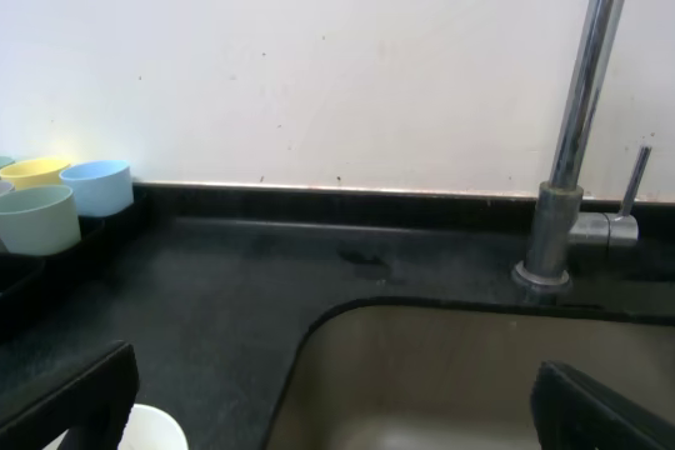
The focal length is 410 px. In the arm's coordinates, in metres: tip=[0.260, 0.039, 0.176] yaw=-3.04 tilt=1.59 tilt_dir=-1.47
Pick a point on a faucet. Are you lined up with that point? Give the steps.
Faucet: pixel (559, 226)
Where the gripper would land, going straight down: below the image
Error right in the image ≈ 0.193 m
Error up in the image ≈ 0.257 m
Image right, in the arm's axes = (cos(yaw), sin(yaw)) = (cos(-3.04), sin(-3.04)) = (-0.995, -0.101)
Image up, in the arm's axes = (-sin(yaw), cos(yaw)) = (0.101, -0.995)
Move = error right * image right + error up * image up = 0.193 * (-0.995, -0.101) + 0.257 * (0.101, -0.995) = (-0.166, -0.275) m
New position = tip + move = (0.260, 0.039) + (-0.166, -0.275) = (0.094, -0.236) m
Length of the move = sqrt((-0.166)^2 + (-0.275)^2) = 0.321 m
Lined up (within 0.02 m)? 0.321 >= 0.02, so no
